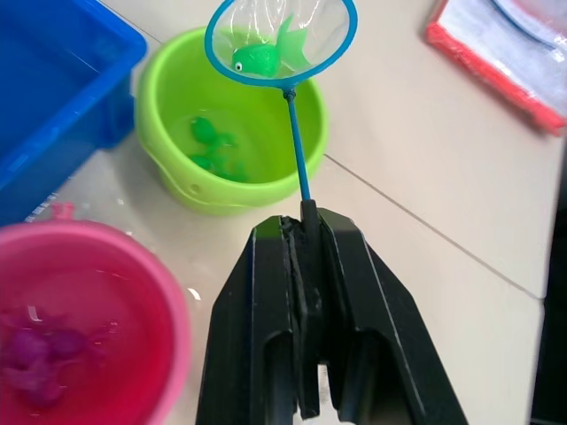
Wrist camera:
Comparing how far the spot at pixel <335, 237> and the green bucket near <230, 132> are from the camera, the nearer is the spot at pixel <335, 237>.
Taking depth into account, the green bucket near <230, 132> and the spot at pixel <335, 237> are 21.1 cm apart.
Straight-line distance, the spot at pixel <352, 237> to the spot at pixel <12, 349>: 19.5 cm.
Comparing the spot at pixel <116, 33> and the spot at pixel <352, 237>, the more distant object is the spot at pixel <116, 33>.
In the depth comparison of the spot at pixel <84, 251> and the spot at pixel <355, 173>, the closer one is the spot at pixel <84, 251>.
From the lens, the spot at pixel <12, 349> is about 17.5 cm away.
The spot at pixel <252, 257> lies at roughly 6.9 cm from the camera.
